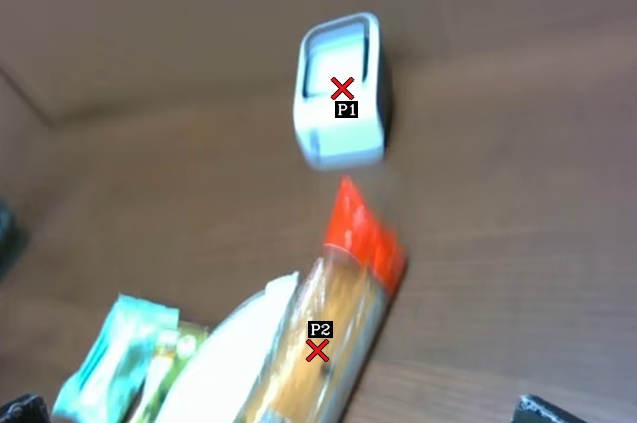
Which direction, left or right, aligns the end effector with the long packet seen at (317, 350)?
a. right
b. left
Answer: a
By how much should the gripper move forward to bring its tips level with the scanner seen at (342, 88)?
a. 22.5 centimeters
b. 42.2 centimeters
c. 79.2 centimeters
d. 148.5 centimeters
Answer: b
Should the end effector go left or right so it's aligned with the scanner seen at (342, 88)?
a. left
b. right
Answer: b
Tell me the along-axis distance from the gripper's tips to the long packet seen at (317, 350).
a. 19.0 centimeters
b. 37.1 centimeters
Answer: a
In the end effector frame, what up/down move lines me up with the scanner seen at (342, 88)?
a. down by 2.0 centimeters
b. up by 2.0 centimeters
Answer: b
